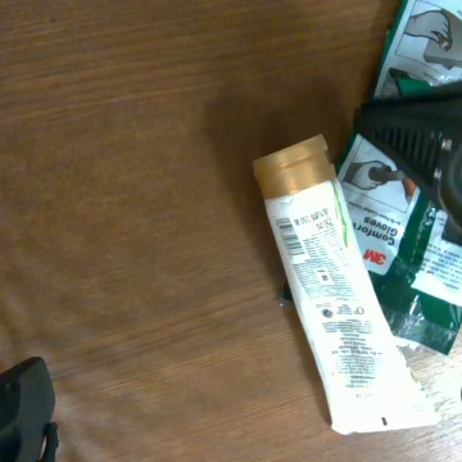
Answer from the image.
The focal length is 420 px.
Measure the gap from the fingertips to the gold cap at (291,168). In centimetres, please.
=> Around 16.3 centimetres.
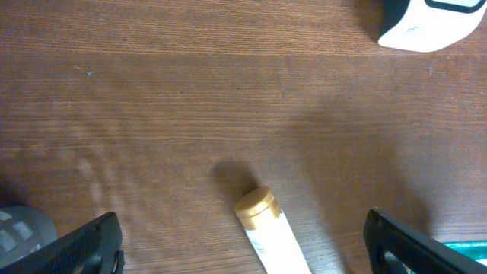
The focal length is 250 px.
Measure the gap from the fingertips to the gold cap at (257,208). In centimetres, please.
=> Around 17.2 centimetres.
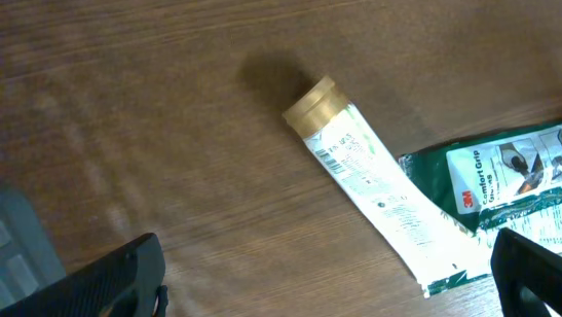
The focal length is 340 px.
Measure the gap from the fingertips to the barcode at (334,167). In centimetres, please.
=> Around 15.8 centimetres.
